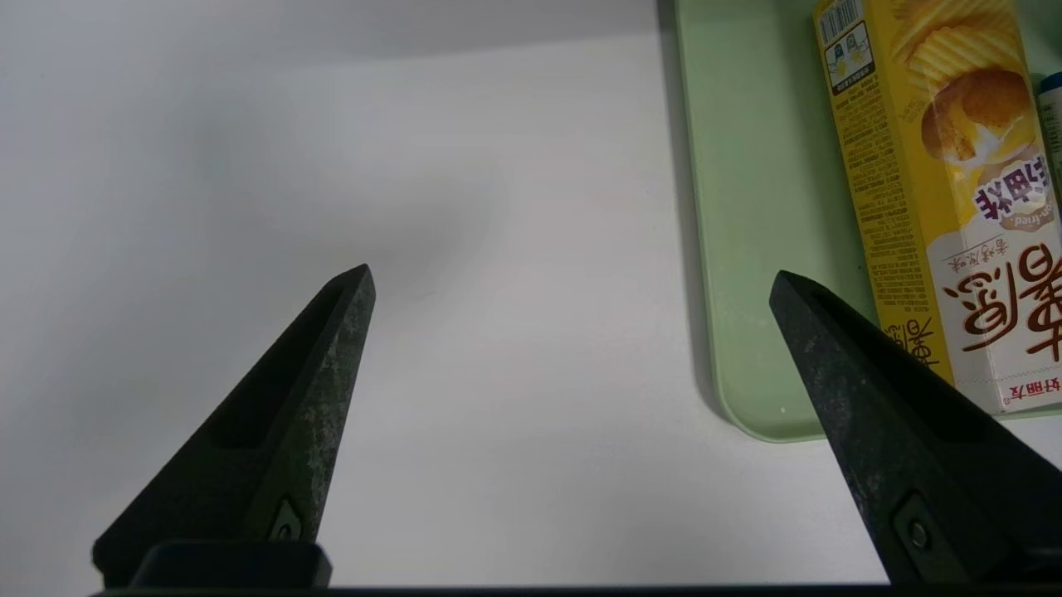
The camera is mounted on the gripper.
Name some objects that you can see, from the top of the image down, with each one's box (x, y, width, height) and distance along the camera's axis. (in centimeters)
- yellow snack box: [814, 0, 248, 413]; 22.6 cm
- green plastic tray: [675, 0, 387, 442]; 28.8 cm

